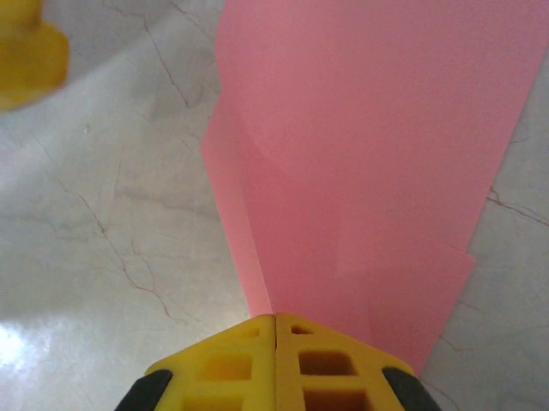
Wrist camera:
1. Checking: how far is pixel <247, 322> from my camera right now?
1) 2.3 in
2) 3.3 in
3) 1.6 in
2) 3.3 in
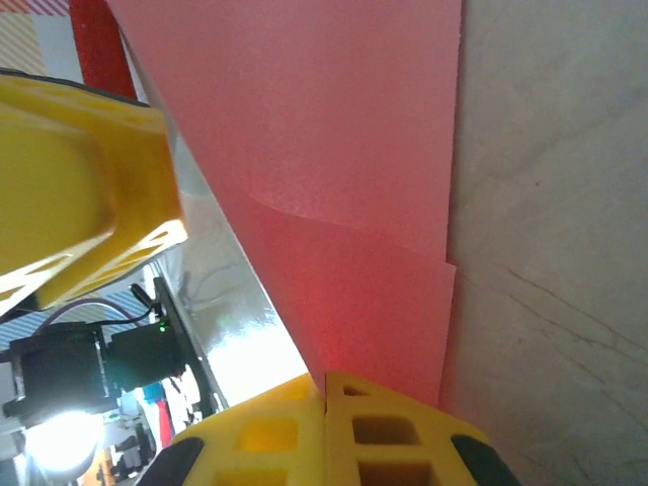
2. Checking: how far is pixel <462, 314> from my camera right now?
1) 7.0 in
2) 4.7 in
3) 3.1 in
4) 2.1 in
3) 3.1 in
